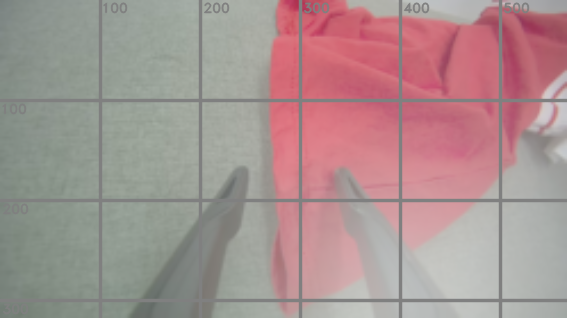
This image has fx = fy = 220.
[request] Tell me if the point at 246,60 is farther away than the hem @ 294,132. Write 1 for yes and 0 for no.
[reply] 1
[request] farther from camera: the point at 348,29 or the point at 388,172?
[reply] The point at 348,29.
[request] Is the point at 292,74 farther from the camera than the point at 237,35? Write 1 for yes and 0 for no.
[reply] 0
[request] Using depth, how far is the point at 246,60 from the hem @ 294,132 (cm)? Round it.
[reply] 8 centimetres.
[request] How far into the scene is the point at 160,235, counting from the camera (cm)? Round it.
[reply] 10 centimetres.
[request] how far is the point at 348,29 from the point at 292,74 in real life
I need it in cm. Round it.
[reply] 9 centimetres.
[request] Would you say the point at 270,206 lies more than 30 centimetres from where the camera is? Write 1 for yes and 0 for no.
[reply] 0
